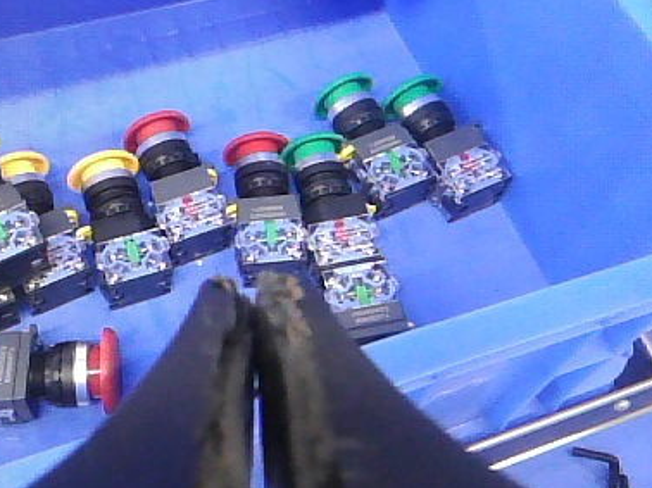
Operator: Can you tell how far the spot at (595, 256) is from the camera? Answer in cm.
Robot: 41.4 cm
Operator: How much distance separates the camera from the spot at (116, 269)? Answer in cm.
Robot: 40.4 cm
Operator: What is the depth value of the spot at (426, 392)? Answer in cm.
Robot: 30.2 cm
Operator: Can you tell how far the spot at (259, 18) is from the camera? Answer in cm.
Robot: 52.5 cm
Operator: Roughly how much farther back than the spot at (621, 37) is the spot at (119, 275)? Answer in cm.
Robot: 5.4 cm
